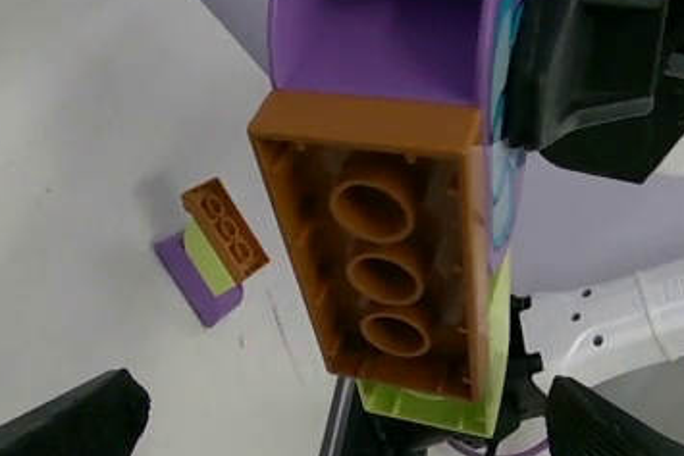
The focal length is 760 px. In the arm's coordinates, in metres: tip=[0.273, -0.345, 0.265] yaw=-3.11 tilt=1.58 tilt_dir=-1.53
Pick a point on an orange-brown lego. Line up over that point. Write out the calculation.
Orange-brown lego: at (376, 179)
Where the gripper would land: (337, 388)
Offset right in the image ≈ -0.035 m (measured parallel to the ground, though from here the point appears right of the landing spot)
Offset up in the image ≈ 0.001 m
Image right, in the arm's axes = (cos(yaw), sin(yaw)) = (cos(-3.11), sin(-3.11)) = (-1.000, -0.032)
Image up, in the arm's axes = (-sin(yaw), cos(yaw)) = (0.032, -1.000)
Move = offset right × image right + offset up × image up = -0.035 × (-1.000, -0.032) + 0.001 × (0.032, -1.000) = (0.035, 0.000) m
New position = tip + move = (0.273, -0.345) + (0.035, 0.000) = (0.308, -0.345) m
Distance to move = √(0.035² + 0.000²) = 0.035 m
Lined up already (within 0.02 m)? 0.035 ≥ 0.02, so no
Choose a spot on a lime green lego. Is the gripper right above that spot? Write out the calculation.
Lime green lego: at (201, 251)
Where the gripper would land: (337, 388)
Offset right in the image ≈ 0.092 m (measured parallel to the ground, though from here the point appears left of the landing spot)
Offset up in the image ≈ 0.237 m
Image right, in the arm's axes = (cos(yaw), sin(yaw)) = (cos(-3.11), sin(-3.11)) = (-1.000, -0.032)
Image up, in the arm's axes = (-sin(yaw), cos(yaw)) = (0.032, -1.000)
Move = offset right × image right + offset up × image up = 0.092 × (-1.000, -0.032) + 0.237 × (0.032, -1.000) = (-0.084, -0.240) m
New position = tip + move = (0.273, -0.345) + (-0.084, -0.240) = (0.189, -0.585) m
Distance to move = √((-0.084)² + (-0.240)²) = 0.254 m
Lined up (within 0.02 m)? 0.254 ≥ 0.02, so no
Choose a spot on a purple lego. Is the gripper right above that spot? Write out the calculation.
Purple lego: at (209, 304)
Where the gripper would land: (337, 388)
Offset right in the image ≈ 0.119 m (measured parallel to the ground, though from here the point appears left of the landing spot)
Offset up in the image ≈ 0.224 m
Image right, in the arm's axes = (cos(yaw), sin(yaw)) = (cos(-3.11), sin(-3.11)) = (-1.000, -0.032)
Image up, in the arm's axes = (-sin(yaw), cos(yaw)) = (0.032, -1.000)
Move = offset right × image right + offset up × image up = 0.119 × (-1.000, -0.032) + 0.224 × (0.032, -1.000) = (-0.112, -0.228) m
New position = tip + move = (0.273, -0.345) + (-0.112, -0.228) = (0.161, -0.573) m
Distance to move = √((-0.112)² + (-0.228)²) = 0.254 m
Lined up (within 0.02 m)? 0.254 ≥ 0.02, so no
